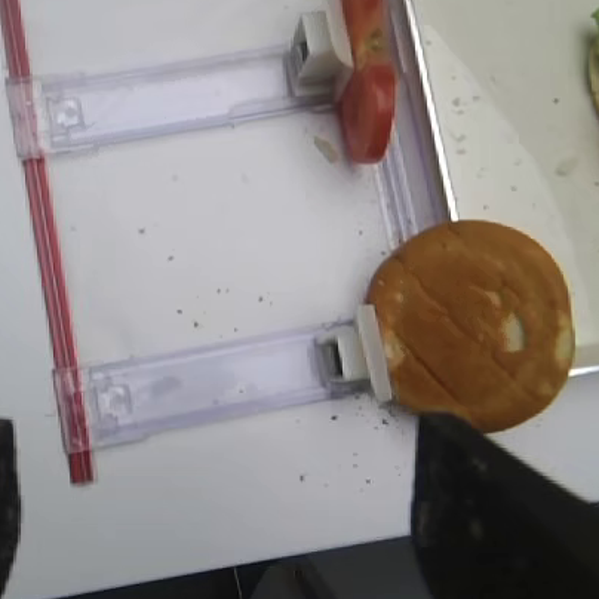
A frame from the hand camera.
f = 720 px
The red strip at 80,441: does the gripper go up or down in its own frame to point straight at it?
It's down.
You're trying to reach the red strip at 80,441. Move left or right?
Left.
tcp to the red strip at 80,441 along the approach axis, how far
The red strip at 80,441 is 184 mm ahead.
